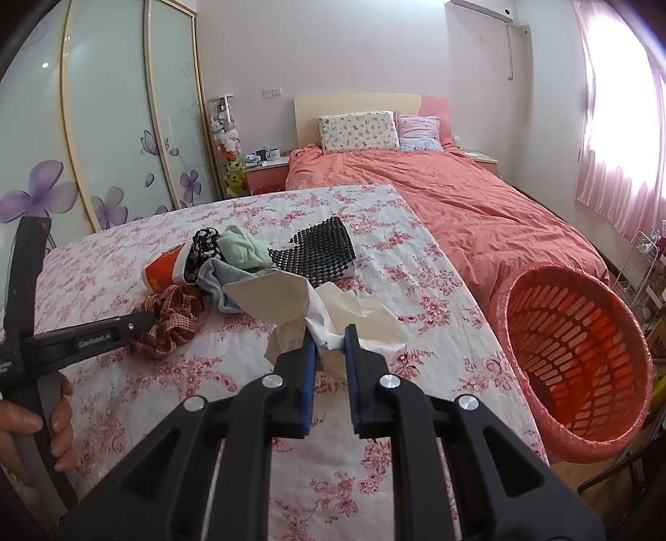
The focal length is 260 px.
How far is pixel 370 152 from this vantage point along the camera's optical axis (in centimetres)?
192.5

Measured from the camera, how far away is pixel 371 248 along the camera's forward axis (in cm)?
31.1

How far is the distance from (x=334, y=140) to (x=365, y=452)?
7.204 feet

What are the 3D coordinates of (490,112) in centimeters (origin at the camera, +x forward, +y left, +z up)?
(201.9, -176.2, 176.5)

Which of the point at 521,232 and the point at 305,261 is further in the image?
the point at 521,232

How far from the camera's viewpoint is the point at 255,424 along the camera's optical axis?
5.9cm

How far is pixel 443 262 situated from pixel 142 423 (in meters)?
0.343

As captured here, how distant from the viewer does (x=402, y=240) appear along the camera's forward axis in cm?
32.4

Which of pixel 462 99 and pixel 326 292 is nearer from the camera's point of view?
pixel 326 292

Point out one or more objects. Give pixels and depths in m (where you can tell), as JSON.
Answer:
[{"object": "coral cover", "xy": [457, 199], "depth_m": 1.103}, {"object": "orange trash basket", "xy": [574, 357]}]

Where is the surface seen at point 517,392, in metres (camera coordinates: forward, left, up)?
(0.142, -0.142, -0.092)

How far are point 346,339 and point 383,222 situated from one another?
0.945 ft

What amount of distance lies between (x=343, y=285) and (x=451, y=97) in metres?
2.756

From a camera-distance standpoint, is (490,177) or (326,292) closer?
(326,292)

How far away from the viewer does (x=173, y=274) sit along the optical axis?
0.241 metres

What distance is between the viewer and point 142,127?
1.126 meters

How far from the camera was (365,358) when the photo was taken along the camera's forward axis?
0.312ft

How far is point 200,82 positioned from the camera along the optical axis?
5.580 feet
